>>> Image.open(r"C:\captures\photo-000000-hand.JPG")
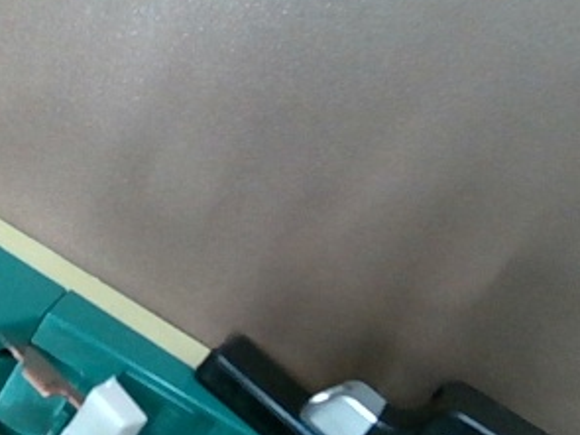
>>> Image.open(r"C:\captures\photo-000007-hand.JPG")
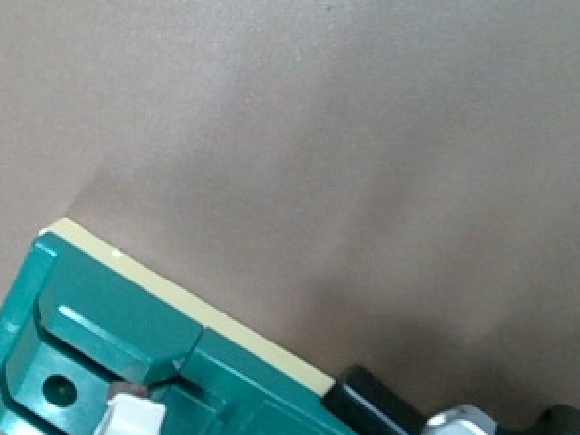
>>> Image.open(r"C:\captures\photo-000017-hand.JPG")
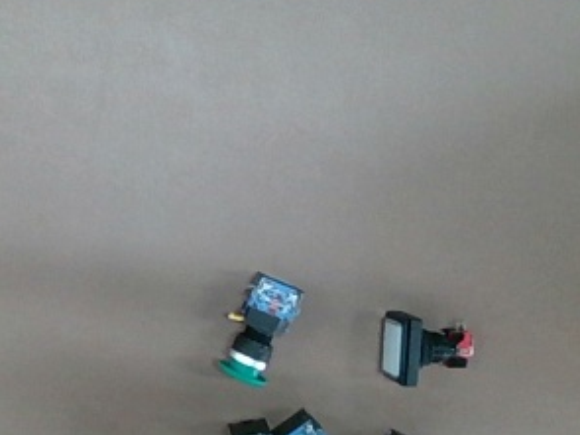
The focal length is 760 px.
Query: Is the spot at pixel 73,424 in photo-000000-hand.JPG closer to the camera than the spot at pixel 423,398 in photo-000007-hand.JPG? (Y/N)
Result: Y.
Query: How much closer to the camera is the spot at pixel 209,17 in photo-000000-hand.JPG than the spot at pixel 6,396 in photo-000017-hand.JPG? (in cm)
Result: 37.1 centimetres.
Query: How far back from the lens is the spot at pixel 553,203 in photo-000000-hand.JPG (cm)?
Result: ~18.5 centimetres.
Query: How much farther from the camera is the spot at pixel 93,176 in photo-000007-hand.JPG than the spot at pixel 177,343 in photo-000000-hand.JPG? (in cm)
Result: 3.0 centimetres.
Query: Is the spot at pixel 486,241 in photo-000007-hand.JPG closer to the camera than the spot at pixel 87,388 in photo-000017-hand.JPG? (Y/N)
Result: Y.
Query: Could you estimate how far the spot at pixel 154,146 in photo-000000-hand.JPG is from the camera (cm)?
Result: ~18.4 centimetres.
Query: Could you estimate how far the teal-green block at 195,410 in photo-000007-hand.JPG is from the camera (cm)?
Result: ~19.3 centimetres.
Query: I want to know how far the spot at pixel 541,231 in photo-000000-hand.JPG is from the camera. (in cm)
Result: ~18.7 centimetres.
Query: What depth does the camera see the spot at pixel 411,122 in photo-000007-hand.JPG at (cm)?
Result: ~20.7 centimetres.
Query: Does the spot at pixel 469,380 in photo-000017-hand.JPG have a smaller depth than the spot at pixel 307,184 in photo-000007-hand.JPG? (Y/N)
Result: N.
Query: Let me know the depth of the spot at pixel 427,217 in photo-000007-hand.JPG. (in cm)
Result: ~21.1 centimetres.
